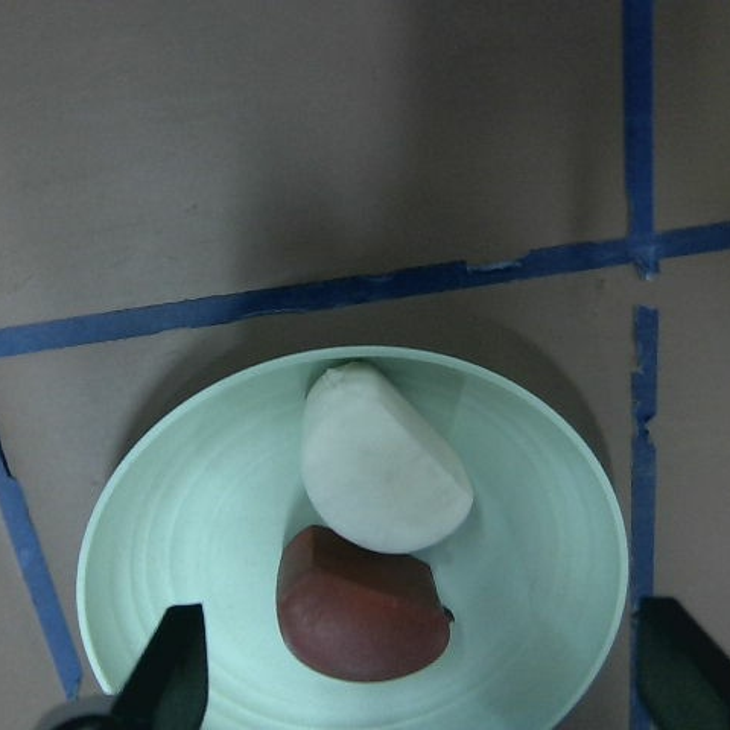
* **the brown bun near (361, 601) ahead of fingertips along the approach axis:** 7 cm.
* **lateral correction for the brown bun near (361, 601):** Left.
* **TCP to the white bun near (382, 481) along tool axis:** 6 cm.
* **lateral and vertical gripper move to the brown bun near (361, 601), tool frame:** Left: 1 cm, down: 3 cm.
